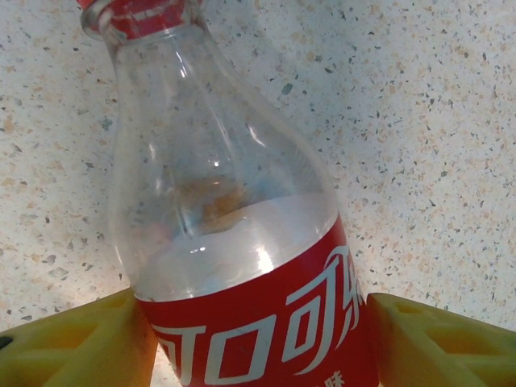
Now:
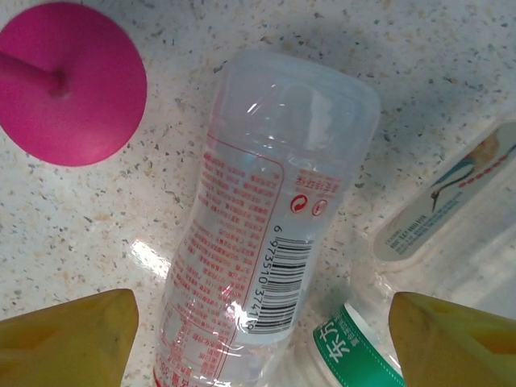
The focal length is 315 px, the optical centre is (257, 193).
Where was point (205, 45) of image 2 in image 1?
out of view
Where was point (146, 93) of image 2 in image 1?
out of view
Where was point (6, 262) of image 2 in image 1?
out of view
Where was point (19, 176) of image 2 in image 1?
out of view
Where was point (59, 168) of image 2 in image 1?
out of view
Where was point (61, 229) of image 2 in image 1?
out of view
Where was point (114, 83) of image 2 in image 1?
out of view
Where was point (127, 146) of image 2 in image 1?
out of view
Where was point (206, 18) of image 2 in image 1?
out of view
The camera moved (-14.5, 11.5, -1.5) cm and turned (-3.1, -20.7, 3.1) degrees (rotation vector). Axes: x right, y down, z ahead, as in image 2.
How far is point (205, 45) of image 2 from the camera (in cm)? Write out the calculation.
Match in image 1: out of view, so can't triangulate
Estimated depth ≈ 14.4 cm
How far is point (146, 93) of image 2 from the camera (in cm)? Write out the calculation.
Match in image 1: out of view, so can't triangulate
Estimated depth ≈ 14.7 cm
